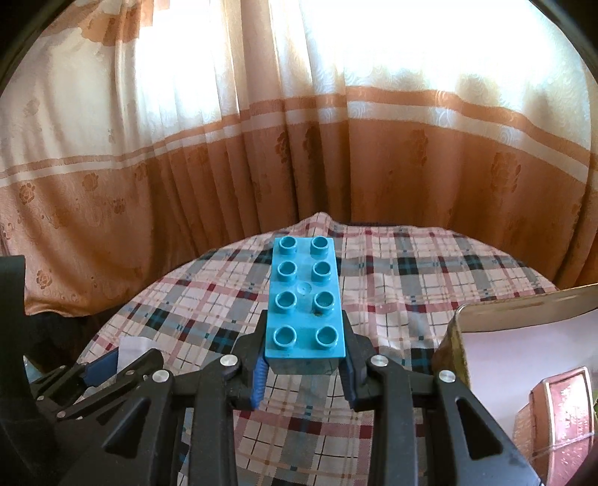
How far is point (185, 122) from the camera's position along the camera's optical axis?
2.068ft

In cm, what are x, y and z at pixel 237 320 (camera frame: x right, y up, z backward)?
(-5.7, -5.5, -19.4)

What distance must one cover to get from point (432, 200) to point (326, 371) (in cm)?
39.8

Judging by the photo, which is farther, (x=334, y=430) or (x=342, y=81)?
(x=342, y=81)

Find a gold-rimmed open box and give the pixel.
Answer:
(505, 310)

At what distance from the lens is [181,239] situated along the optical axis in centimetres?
110.5

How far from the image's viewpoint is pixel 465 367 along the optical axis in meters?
0.084

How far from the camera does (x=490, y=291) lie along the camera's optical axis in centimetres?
16.8

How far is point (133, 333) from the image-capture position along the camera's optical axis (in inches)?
6.96

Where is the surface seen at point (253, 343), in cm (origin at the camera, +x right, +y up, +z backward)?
(-2.0, -3.5, -8.9)

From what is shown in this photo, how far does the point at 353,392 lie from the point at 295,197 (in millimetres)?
550

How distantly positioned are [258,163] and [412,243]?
16.98 inches

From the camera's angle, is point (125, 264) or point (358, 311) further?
point (125, 264)

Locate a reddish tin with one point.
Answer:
(561, 411)

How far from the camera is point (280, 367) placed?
9.0 centimetres

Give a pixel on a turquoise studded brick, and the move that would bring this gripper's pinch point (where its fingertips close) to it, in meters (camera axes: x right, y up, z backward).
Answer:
(305, 299), offset (0.000, 0.019, 0.033)

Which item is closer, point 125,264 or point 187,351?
point 187,351

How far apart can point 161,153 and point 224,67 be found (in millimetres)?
578

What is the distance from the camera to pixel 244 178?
0.620 meters

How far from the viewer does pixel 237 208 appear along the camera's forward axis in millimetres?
724
